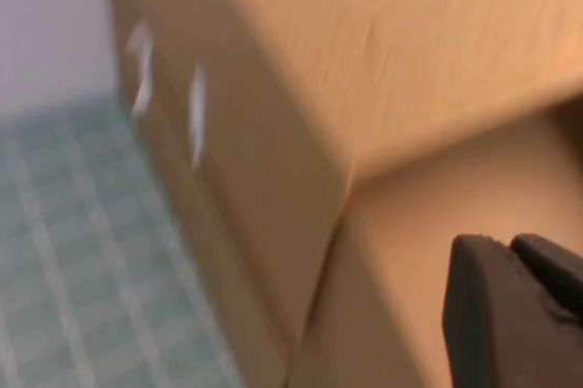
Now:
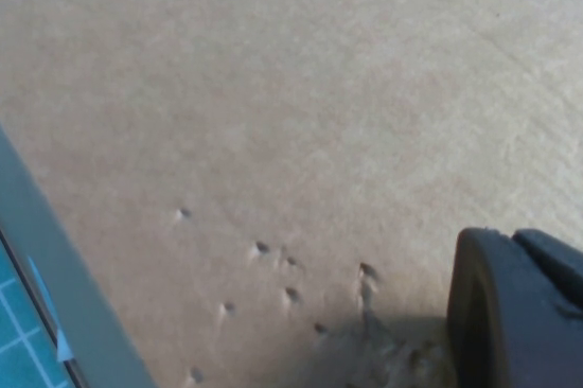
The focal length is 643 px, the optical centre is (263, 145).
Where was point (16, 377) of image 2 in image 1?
[145, 227]
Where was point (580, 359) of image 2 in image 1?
on the gripper
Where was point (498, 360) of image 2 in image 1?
on the gripper
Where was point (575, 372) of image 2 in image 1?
on the gripper
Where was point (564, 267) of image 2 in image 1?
on the gripper
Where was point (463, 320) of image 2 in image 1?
on the gripper
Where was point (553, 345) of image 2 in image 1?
on the gripper
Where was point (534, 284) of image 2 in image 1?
on the gripper
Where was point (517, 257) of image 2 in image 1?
on the gripper
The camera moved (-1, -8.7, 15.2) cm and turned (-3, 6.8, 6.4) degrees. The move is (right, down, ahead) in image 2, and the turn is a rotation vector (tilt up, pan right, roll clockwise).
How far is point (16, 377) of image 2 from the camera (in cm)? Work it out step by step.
Same point in image 1: (145, 227)
Lens distortion: small
Without the rotation = (145, 227) rotated by (3, -6.8, -6.4) degrees = (73, 212)
Shift in y = 212 - 377 = -165 px
Pixels from centre = 212 - 145 = 67 px
Depth = (focal length * move down - pixels from centre * move ahead) / shift = (643 * (-8.7) - 67 * 15.2) / (-165) = (-5594.1 - 1018.4) / (-165) = -6612.5 / (-165) = 40.1 cm
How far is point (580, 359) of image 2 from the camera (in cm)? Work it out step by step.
Same point in image 1: it moves with the camera, so can't triangulate
Estimated depth ~ 7.8 cm
